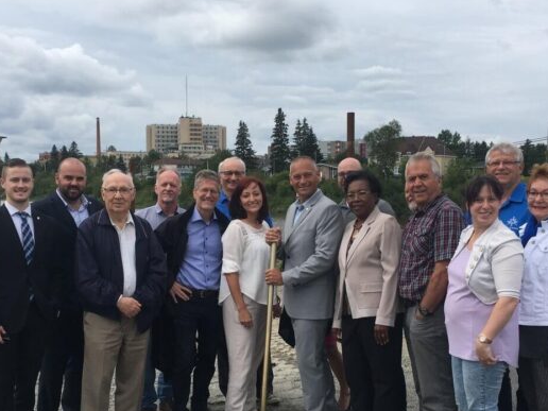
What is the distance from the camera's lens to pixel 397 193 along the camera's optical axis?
141ft

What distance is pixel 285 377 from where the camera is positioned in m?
6.68

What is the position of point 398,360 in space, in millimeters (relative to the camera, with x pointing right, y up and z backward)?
(858, -1067, -4247)

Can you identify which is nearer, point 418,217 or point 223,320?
point 418,217

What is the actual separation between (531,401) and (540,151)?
77743 millimetres

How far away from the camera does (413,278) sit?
3.97 m

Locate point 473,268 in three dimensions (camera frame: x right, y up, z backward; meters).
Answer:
(1.10, -0.35, -3.45)

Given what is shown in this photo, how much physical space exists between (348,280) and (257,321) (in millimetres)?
895

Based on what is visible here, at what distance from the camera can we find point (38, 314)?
4.19 metres

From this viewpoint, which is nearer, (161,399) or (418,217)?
(418,217)

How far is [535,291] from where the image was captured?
350 centimetres

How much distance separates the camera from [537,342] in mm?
3506

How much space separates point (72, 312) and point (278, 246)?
1627 mm

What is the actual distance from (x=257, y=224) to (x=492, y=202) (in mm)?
1909

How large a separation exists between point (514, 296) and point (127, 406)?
2.91 meters

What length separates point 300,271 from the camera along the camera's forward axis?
4.41 metres

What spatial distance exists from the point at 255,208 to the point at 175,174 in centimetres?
104

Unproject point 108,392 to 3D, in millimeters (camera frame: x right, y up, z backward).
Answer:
(-1229, -1391, -4552)

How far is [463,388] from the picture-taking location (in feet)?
11.8

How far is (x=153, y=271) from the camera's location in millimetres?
4591

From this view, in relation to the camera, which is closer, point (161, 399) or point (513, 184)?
point (513, 184)
